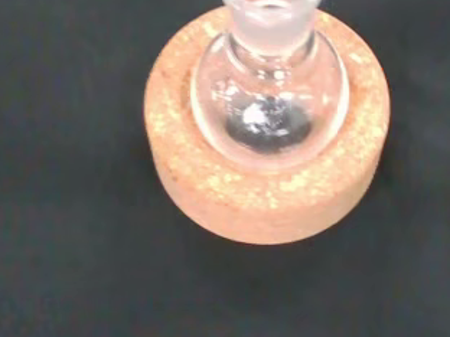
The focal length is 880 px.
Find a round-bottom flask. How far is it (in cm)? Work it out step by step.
Position in the image: (268, 87)
Edge pixels: (194, 75), (328, 41)
Span in the image = √((328 − 194)² + (75 − 41)²) = 138 px
Real span ≈ 4.2 cm
Distance from the camera = focal length × real span ÷ span in the image = 880 × 4.2 ÷ 138 = 26.8 cm
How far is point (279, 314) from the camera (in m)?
0.276
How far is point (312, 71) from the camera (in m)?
0.261
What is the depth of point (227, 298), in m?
0.277
